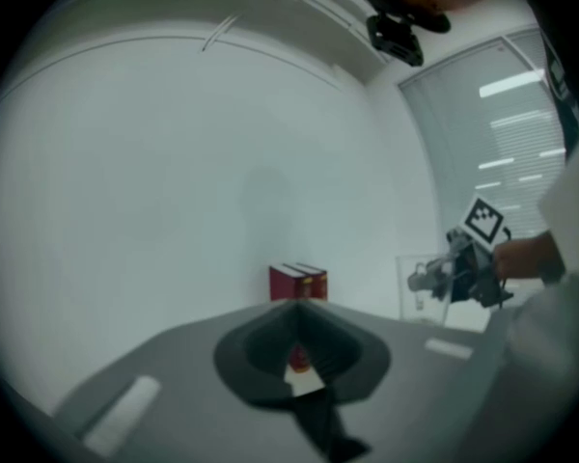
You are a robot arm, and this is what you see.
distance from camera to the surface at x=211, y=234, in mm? 387 millimeters
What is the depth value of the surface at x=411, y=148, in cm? 74.8 centimeters
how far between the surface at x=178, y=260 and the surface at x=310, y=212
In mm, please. 460 millimeters
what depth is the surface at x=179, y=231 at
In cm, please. 34.5 centimeters
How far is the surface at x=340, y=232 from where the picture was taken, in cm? 61.4 centimeters
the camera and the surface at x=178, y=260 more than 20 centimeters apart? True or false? True
